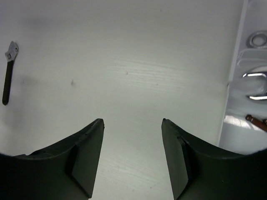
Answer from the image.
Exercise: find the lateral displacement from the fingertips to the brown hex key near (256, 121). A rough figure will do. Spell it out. Right seventeen centimetres.
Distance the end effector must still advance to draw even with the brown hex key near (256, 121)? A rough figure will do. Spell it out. Four centimetres.
